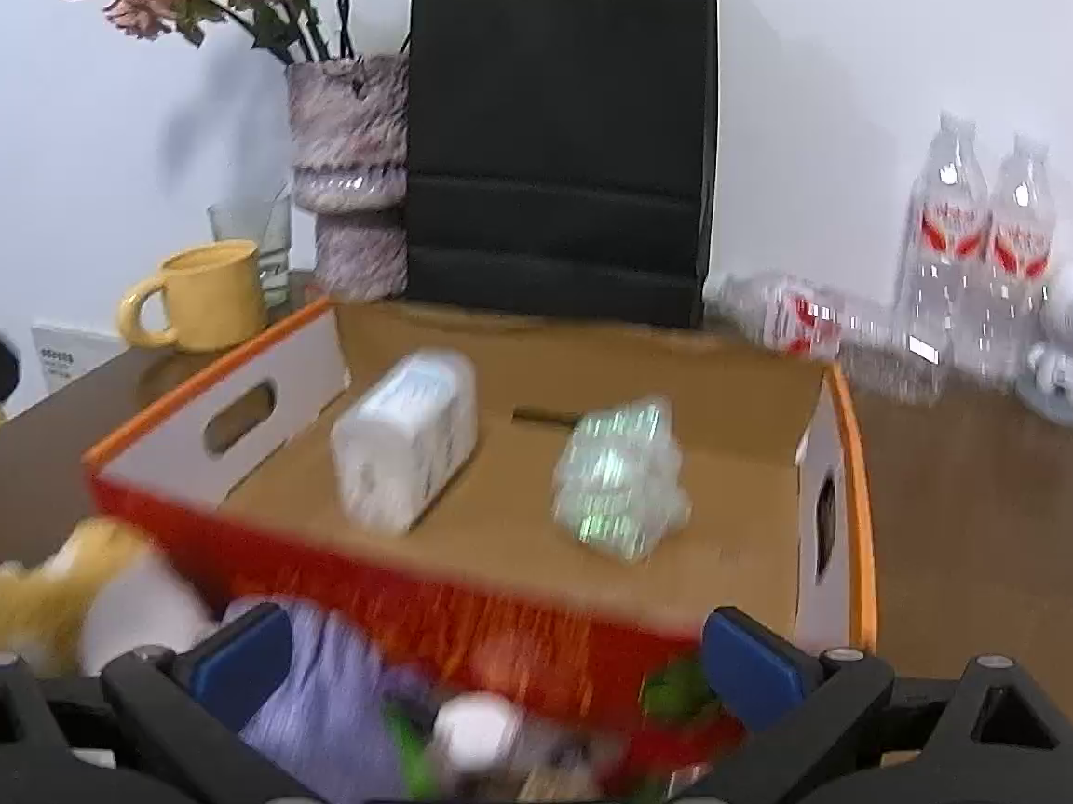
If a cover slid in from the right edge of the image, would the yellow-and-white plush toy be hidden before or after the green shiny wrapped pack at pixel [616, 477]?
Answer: After
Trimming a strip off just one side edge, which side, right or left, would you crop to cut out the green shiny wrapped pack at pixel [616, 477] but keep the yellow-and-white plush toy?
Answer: Right
